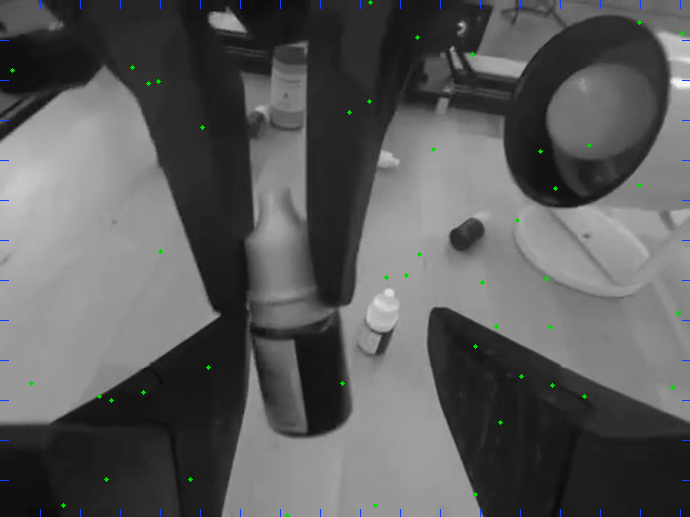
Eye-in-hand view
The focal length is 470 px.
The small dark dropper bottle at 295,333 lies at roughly 9.2 cm from the camera.
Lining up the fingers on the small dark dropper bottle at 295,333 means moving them 1.1 cm to the left and 0.9 cm up.
